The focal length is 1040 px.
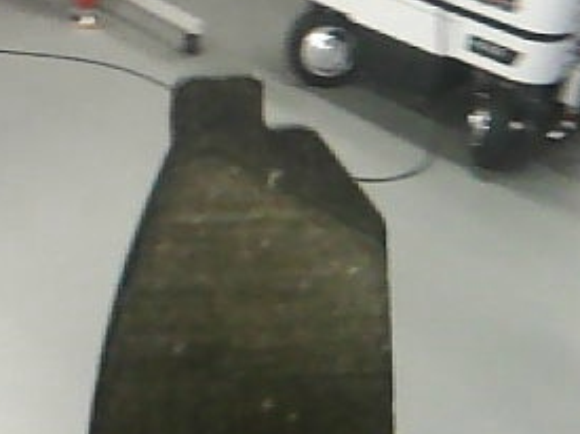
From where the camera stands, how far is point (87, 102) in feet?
7.884

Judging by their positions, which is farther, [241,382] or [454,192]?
[454,192]

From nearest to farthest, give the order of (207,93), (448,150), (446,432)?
(207,93)
(446,432)
(448,150)

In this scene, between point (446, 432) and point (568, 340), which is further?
point (568, 340)

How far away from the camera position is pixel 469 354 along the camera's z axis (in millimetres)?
1777

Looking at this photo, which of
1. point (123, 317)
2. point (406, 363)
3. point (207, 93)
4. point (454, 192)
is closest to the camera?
point (123, 317)

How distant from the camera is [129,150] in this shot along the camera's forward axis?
7.341 ft

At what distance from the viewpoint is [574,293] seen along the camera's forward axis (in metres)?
1.967

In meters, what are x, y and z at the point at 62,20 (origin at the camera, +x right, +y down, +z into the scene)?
(-0.612, -0.529, 2.795)

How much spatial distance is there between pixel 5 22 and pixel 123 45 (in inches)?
13.24

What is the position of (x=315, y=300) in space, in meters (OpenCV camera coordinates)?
(0.003, 0.009, 0.113)

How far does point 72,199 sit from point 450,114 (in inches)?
36.48

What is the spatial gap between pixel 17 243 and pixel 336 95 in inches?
38.89

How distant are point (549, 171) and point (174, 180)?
7.627 ft

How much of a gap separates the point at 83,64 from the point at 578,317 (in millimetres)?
1356

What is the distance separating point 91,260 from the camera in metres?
1.875

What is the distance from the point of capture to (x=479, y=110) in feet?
7.560

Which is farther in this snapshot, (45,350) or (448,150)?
(448,150)

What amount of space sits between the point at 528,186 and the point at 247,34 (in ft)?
3.058

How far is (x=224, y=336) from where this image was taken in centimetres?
11.1

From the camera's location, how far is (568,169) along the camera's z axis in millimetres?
2383

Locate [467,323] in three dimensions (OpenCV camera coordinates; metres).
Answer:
(0.313, 0.190, 1.854)

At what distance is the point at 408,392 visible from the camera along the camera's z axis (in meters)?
1.666
